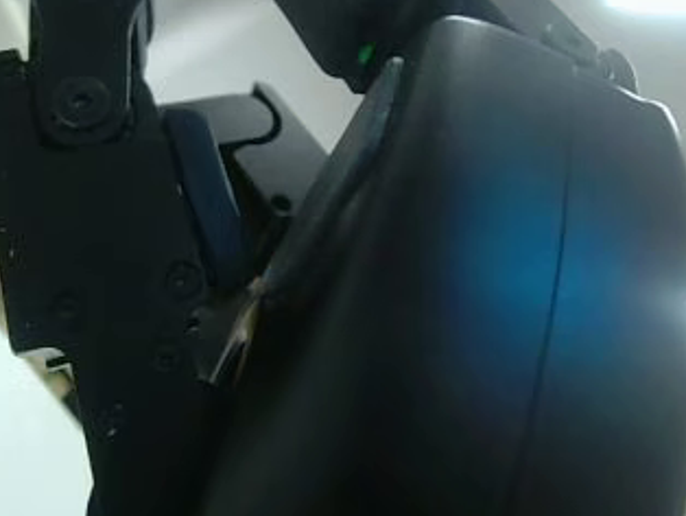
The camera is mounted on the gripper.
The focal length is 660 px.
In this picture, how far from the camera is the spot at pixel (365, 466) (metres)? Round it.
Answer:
Close to 0.06 metres.
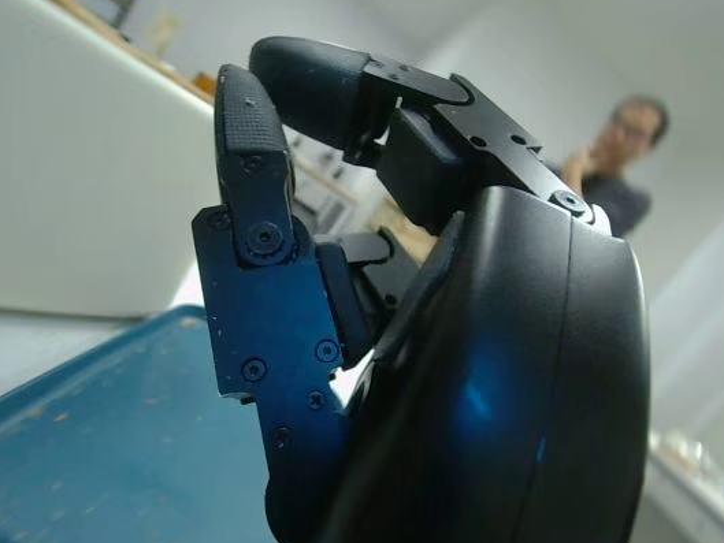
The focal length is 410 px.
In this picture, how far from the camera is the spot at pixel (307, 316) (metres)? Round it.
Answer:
Close to 0.07 metres.
